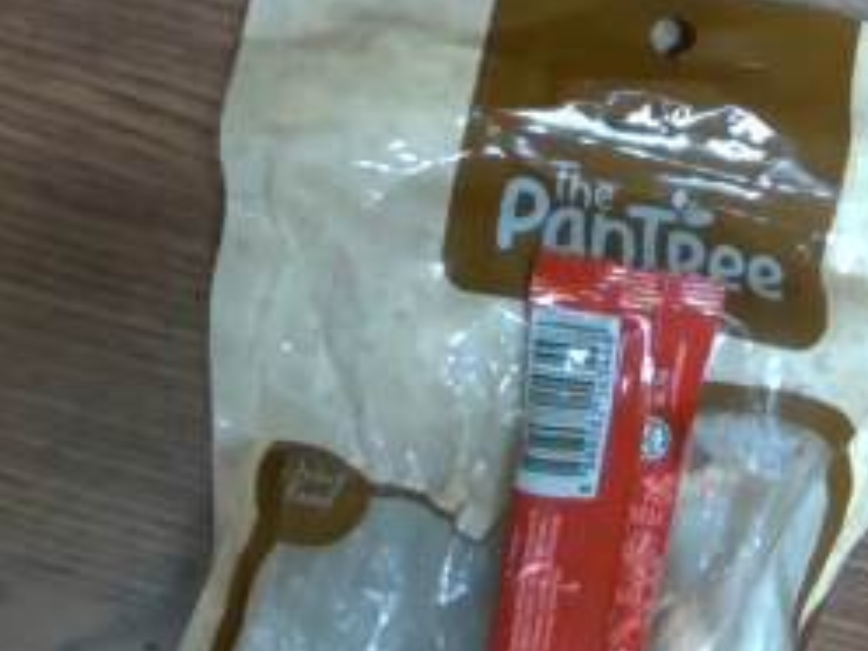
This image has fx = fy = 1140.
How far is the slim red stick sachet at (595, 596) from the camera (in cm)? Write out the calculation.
Actual span: about 2.8 cm
Endpoints: (502, 580), (653, 607)
Span in the image = sqrt((653 - 502)^2 + (607 - 580)^2) = 153 px
Distance = focal length * actual span / span in the image = 1140 * 2.8 / 153 = 20.9 cm
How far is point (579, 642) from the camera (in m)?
0.204
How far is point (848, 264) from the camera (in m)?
0.207
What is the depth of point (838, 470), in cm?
21.9
